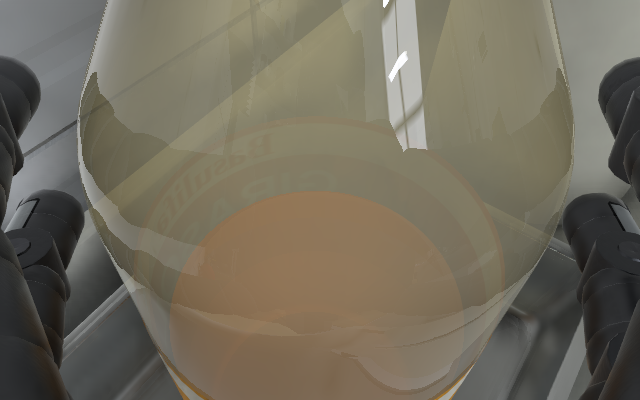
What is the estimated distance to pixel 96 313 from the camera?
0.226 metres

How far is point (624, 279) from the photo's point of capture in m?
0.114

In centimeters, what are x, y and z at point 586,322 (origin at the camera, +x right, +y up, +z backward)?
(5.7, -2.6, -11.4)

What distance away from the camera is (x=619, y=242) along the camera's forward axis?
12.4 cm

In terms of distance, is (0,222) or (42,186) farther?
(42,186)

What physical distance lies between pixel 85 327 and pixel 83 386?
29mm

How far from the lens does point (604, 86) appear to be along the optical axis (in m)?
0.122

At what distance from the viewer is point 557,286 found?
0.864ft

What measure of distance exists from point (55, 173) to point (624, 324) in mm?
271

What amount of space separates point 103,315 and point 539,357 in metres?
0.200

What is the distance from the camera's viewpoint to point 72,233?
13.6 cm

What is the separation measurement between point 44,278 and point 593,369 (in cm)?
11.6

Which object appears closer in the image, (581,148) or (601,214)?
(601,214)

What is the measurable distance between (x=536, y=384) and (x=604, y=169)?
130 millimetres

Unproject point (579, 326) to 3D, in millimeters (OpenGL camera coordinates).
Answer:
(111, -54, -228)

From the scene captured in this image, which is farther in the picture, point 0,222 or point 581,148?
point 581,148

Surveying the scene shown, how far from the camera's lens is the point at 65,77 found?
259 millimetres

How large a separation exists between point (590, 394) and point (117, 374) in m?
0.213

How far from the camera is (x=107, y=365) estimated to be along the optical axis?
23.8 centimetres

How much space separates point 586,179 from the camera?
29.7cm

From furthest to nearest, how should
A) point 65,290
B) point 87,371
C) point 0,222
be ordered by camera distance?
point 87,371 > point 65,290 > point 0,222

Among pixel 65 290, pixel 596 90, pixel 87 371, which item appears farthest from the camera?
pixel 596 90

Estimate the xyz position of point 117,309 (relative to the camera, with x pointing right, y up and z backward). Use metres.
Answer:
(-0.087, -0.047, -0.229)
